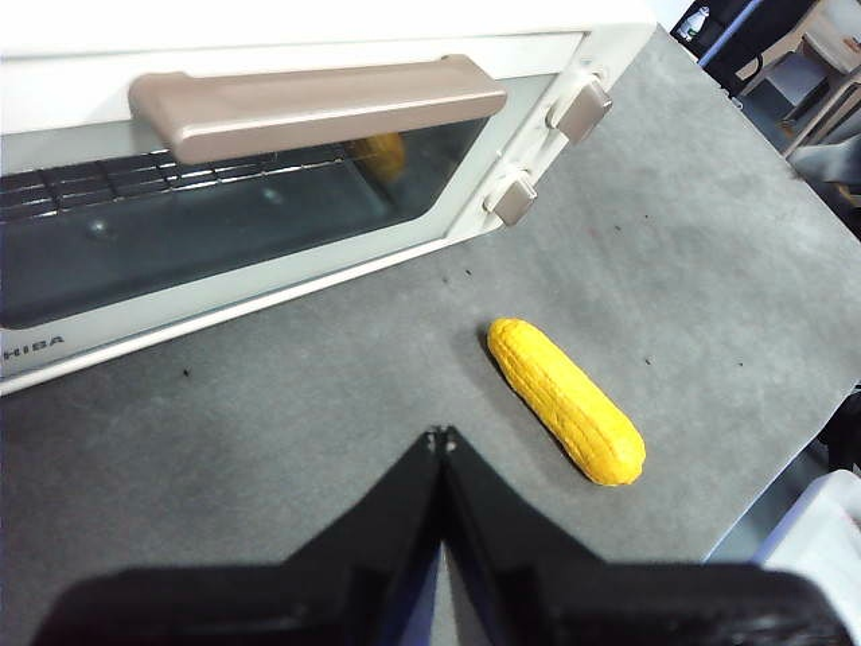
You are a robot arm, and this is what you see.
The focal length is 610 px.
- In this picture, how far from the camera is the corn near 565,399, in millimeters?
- 395 millimeters.
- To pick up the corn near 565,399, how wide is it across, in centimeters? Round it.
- 4 centimeters.
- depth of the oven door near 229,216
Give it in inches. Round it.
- 13 inches.
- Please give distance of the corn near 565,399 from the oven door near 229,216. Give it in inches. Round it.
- 9 inches.
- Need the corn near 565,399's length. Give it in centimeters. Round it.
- 14 centimeters.
